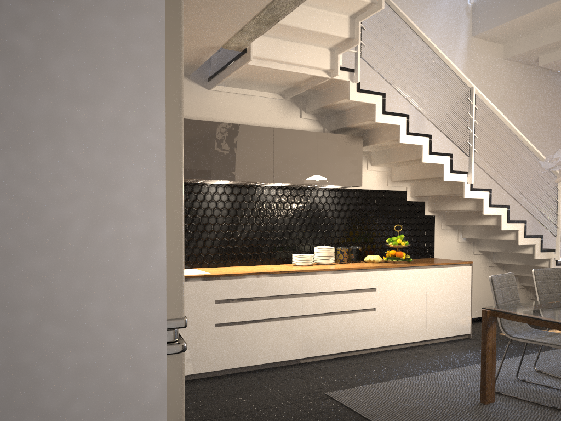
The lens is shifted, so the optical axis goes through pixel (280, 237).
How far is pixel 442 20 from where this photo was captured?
6.06 meters

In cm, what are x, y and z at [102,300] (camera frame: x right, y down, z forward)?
(-17, 6, 46)

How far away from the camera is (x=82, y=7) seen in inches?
17.5

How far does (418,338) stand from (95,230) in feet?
16.9

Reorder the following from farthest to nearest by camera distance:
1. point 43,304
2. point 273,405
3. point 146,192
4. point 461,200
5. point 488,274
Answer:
point 488,274
point 461,200
point 273,405
point 146,192
point 43,304

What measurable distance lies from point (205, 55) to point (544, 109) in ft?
17.6

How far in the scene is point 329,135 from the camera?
194 inches

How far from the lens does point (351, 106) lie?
483cm

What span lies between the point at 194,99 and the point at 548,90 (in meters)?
5.34

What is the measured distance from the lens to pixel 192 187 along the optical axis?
15.2ft

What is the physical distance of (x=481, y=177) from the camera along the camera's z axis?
647 centimetres

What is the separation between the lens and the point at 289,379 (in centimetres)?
412

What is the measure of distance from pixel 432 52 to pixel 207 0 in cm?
261

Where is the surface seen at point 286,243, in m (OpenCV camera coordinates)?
(0.06, 0.07, 5.12)

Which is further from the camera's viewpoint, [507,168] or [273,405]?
[507,168]

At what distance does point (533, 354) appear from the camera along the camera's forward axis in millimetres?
4906

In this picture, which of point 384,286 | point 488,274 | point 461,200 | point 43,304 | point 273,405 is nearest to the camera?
point 43,304

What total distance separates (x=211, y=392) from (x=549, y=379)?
2856mm

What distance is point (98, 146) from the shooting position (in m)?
0.45

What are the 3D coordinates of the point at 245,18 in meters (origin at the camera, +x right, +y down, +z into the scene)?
(-0.24, -1.49, 3.31)

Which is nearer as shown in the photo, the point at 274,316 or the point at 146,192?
the point at 146,192

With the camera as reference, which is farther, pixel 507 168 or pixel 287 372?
pixel 507 168

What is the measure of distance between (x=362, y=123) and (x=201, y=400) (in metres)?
3.00
